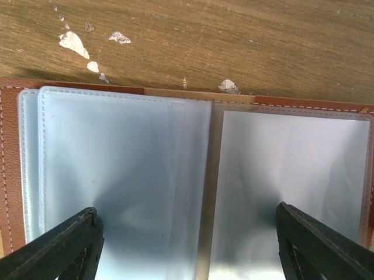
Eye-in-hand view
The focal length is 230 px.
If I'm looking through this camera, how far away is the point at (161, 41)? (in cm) 9.3 centimetres
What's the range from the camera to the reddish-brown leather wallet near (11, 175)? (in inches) 3.6 inches
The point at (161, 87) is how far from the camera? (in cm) 9.6 centimetres
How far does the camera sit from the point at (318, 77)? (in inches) 3.8 inches
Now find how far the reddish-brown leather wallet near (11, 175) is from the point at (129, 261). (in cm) 6.0 centimetres
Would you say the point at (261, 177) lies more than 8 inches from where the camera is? No
